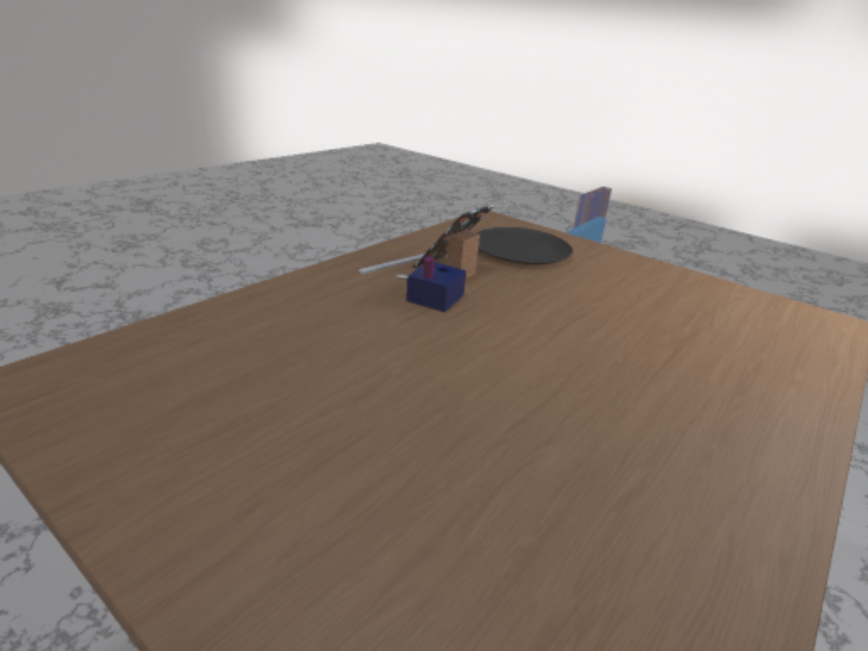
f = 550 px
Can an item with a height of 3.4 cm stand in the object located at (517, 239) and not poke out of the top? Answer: no
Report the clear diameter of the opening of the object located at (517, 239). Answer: 25.6 cm
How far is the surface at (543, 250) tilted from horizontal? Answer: 2°
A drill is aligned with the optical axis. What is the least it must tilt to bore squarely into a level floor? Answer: 61°
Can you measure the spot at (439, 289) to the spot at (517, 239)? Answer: 50.4 cm
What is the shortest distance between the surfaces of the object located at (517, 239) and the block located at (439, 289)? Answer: 20.9 cm
